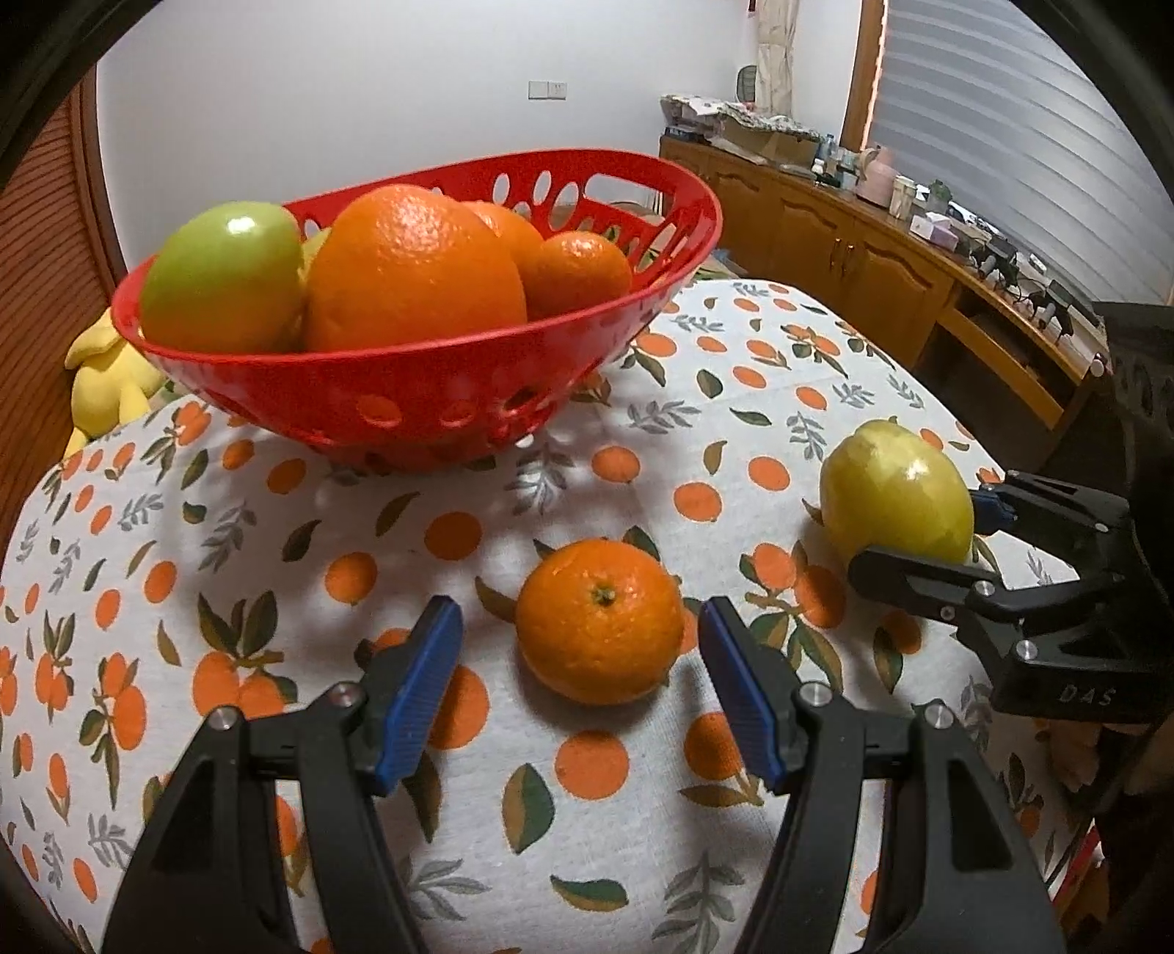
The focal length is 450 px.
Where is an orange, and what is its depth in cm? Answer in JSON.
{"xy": [601, 624], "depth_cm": 10.4}
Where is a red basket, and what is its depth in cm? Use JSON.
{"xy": [425, 405], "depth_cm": 10.2}
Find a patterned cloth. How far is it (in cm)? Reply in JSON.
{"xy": [202, 588], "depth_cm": 13.0}
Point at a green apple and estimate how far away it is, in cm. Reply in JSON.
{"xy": [221, 289], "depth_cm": 7.8}
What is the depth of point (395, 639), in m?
0.131
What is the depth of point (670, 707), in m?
0.125
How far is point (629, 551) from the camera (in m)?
0.119
